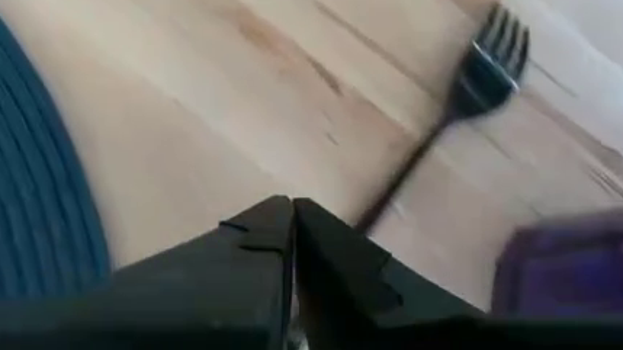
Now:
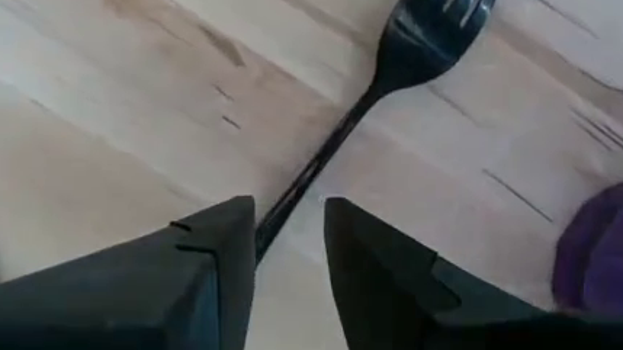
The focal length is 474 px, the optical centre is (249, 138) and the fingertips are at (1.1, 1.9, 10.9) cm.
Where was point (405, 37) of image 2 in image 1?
[463, 90]
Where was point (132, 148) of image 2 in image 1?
[250, 149]
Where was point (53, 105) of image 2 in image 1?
[188, 104]
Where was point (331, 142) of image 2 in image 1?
[410, 163]
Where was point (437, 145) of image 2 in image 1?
[487, 177]
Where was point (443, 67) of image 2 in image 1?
[487, 109]
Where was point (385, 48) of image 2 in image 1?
[451, 99]
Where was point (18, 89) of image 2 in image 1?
[160, 88]
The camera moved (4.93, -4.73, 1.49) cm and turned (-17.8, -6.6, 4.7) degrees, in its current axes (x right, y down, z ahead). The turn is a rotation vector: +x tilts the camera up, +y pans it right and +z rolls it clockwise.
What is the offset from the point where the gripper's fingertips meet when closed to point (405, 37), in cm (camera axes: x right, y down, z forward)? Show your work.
Match in image 1: (463, 90)
Lens distortion: small
With the camera's turn undone = (463, 90) rotated by (17.8, 6.6, -4.7) degrees = (546, -101)
Disparity in x = 546 - 405 = 141 px
Pixels from centre = 546 - 249 = 297 px
Depth = (focal length * move right - pixels from centre * move ahead) / disparity = (474 * 4.93 - 297 * 1.49) / 141 = (2336.82 - 442.53) / 141 = 1894.29 / 141 = 13.4 cm
Right of the camera = (x - centre x) * depth / focal length = (405 - 249) * 13.4 / 474 = 4.4 cm
Down from the camera = (y - centre y) * depth / focal length = (37 - 138) * 13.4 / 474 = -2.9 cm
Offset = (right, down, depth) - fingertips = (4.4, -2.9, 13.4) - (1.1, 1.9, 10.9) = (3.3, -4.8, 2.5) cm
Is that point where the fingertips would close? no
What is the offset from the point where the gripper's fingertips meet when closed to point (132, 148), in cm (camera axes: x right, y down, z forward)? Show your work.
Match in image 1: (250, 149)
Lens distortion: small
With the camera's turn undone = (250, 149) rotated by (17.8, 6.6, -4.7) degrees = (301, -5)
Disparity in x = 301 - 132 = 169 px
Pixels from centre = 301 - 249 = 52 px
Depth = (focal length * move right - pixels from centre * move ahead) / disparity = (474 * 4.93 - 52 * 1.49) / 169 = (2336.82 - 77.48) / 169 = 2259.34 / 169 = 13.4 cm
Right of the camera = (x - centre x) * depth / focal length = (132 - 249) * 13.4 / 474 = -3.3 cm
Down from the camera = (y - centre y) * depth / focal length = (148 - 138) * 13.4 / 474 = 0.3 cm
Offset = (right, down, depth) - fingertips = (-3.3, 0.3, 13.4) - (1.1, 1.9, 10.9) = (-4.4, -1.6, 2.5) cm
Is that point where the fingertips would close? no
